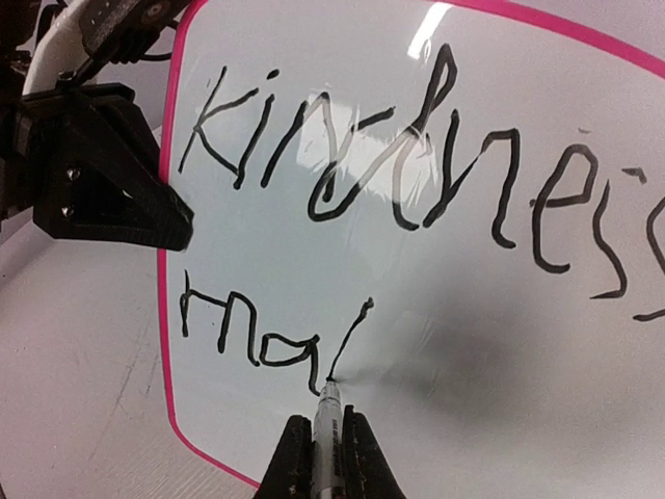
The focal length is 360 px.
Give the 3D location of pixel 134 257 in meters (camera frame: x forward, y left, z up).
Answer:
(0.362, 0.212, -0.007)

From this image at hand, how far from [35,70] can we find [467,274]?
202 mm

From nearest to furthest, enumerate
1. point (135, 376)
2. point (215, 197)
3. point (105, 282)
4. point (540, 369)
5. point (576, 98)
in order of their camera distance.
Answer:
point (576, 98), point (540, 369), point (215, 197), point (135, 376), point (105, 282)

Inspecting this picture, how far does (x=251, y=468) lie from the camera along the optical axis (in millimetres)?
195

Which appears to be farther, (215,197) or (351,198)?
(215,197)

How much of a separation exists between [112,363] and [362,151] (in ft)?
0.999

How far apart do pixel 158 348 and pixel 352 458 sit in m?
0.278

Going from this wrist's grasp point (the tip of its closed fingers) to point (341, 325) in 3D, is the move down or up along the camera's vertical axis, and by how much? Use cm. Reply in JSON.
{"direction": "up", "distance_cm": 2.1}

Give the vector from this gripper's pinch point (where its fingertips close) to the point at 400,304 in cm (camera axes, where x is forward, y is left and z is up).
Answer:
(3.4, -2.6, 3.2)

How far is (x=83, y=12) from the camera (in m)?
0.105

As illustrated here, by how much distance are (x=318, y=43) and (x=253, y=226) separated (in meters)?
0.075

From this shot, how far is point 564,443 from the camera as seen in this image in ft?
0.383

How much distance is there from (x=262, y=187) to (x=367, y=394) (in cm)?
9.7

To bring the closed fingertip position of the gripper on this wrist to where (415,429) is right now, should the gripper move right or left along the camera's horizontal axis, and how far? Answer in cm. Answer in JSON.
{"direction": "right", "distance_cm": 3.8}

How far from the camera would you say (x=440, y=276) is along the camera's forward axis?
0.120 meters

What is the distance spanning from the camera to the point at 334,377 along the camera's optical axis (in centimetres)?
14.9

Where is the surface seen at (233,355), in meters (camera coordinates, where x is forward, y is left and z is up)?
(0.169, 0.045, -0.052)

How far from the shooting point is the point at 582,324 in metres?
0.104

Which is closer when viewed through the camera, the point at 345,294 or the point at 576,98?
the point at 576,98

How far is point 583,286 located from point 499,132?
60 mm

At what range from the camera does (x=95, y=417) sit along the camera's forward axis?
9.98 inches

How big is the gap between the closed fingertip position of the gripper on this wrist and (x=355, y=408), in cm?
6.0

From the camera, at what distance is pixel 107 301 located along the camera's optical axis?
0.328 metres

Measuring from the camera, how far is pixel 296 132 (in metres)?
0.125

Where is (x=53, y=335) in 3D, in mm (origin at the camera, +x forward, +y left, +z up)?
(305, 294, -92)

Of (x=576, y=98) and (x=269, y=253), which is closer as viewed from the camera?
(x=576, y=98)

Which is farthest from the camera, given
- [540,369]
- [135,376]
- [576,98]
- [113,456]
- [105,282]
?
[105,282]
